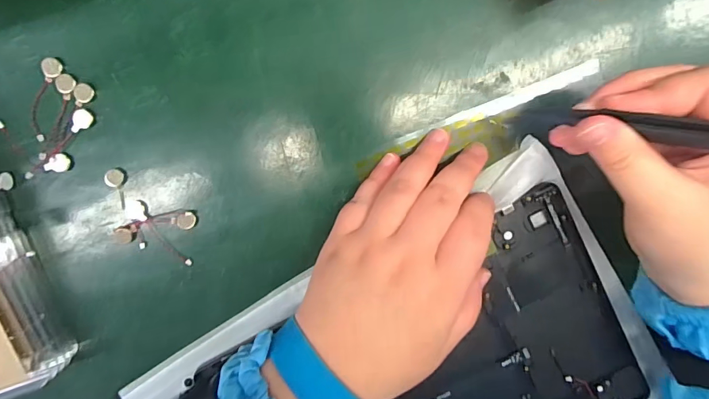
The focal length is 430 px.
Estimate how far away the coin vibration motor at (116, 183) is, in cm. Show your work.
Endpoints: (122, 169), (121, 208)
Actual size ≈ 2.2 cm
Size in pixels = √((122 − 121)² + (208 − 169)²) = 39 px
Distance = focal length × actual size / size in pixels = 430 × 2.2 / 39 = 24.3 cm
